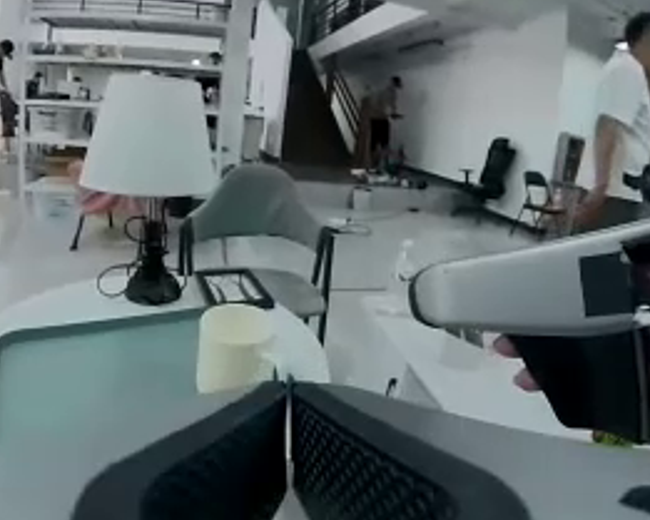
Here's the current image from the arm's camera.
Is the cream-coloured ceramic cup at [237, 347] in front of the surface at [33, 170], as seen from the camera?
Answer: yes
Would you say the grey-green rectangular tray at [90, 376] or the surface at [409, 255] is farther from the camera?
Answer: The surface at [409, 255] is further away.
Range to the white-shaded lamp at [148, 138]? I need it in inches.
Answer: Approximately 18.0 in.
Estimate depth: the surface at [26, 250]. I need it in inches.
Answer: Depth: 83.7 in.
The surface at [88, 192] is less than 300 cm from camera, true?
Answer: yes
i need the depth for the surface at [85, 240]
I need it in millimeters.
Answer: Looks like 2432 mm.
